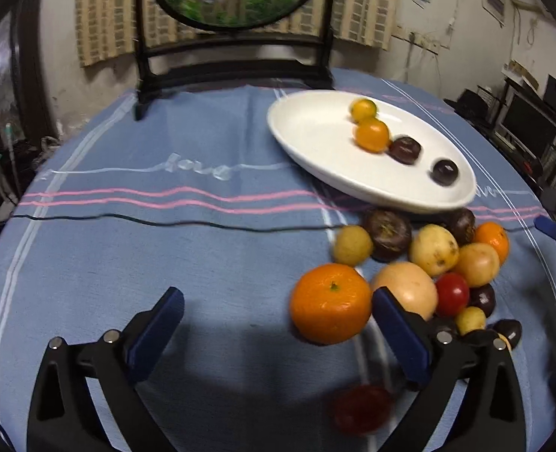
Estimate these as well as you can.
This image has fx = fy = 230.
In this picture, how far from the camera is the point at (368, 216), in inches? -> Estimated at 6.5 in.
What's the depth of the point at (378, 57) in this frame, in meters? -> It's about 0.831 m away.
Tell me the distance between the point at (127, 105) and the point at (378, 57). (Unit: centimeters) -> Looks like 111.3 cm.
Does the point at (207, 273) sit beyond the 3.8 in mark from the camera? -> yes
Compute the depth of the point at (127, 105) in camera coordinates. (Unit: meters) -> Looks like 0.324 m.
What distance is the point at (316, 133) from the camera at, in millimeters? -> Around 258 mm.
